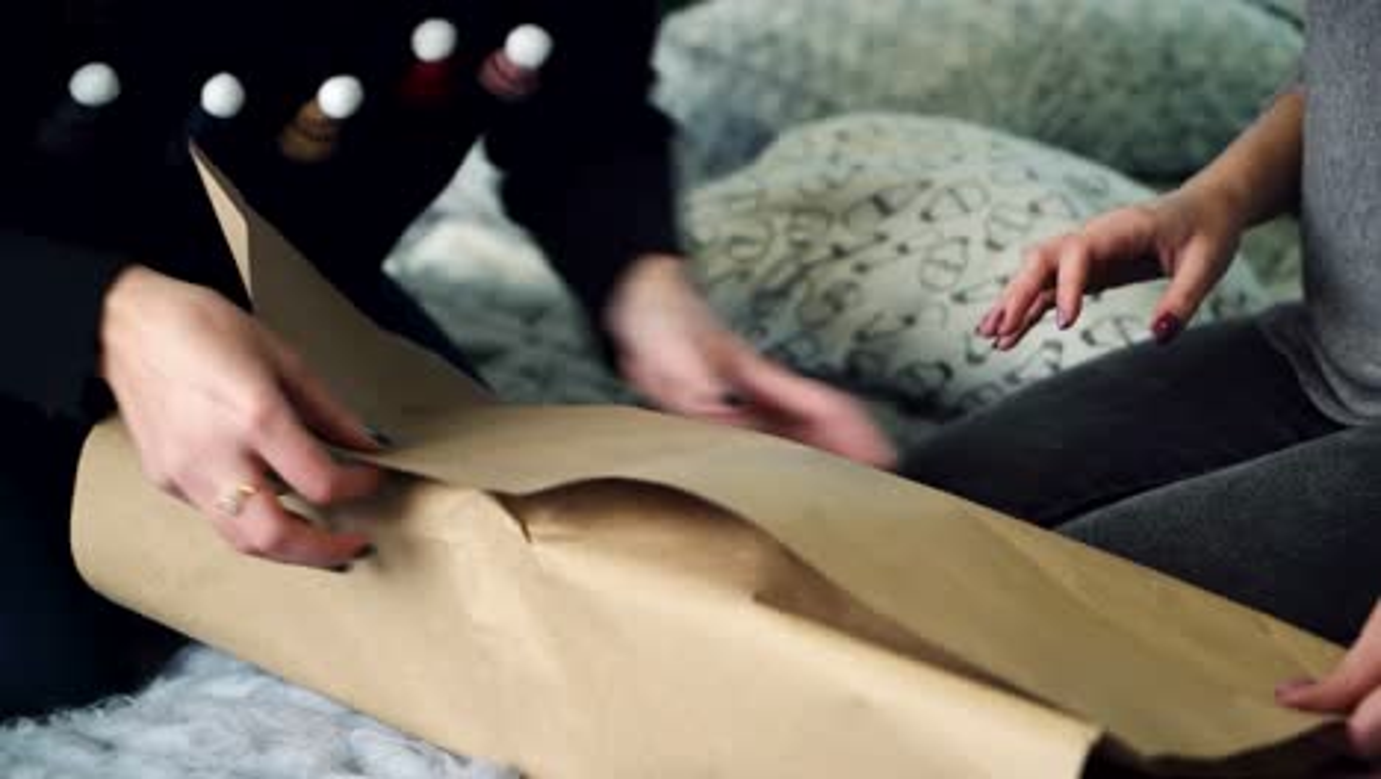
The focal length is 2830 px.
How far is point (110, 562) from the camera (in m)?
1.378
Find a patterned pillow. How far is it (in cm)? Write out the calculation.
Location: (913, 258)
Edge pixels: (689, 228), (1267, 299)
Apparent span = √((1267 − 689)² + (299 − 228)²) = 582 px
Actual span ≈ 41.0 cm
Depth = focal length × actual span ÷ apparent span = 2830 × 41.0 ÷ 582 = 199.4 cm
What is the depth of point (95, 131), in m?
1.466
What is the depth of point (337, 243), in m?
1.635
